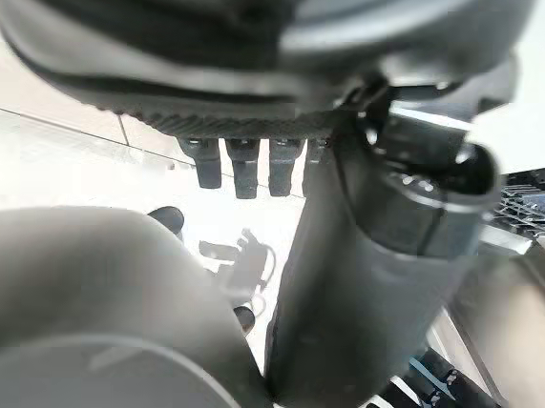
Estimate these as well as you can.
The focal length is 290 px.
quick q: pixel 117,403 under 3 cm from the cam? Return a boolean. False
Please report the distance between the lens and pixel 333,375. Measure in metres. The distance from the camera to pixel 333,375 is 0.074 m.
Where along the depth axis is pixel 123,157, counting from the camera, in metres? Pixel 123,157 is at a depth of 0.598 m.
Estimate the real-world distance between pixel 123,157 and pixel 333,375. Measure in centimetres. The segment joining pixel 123,157 and pixel 333,375 has a length of 62.8 cm.
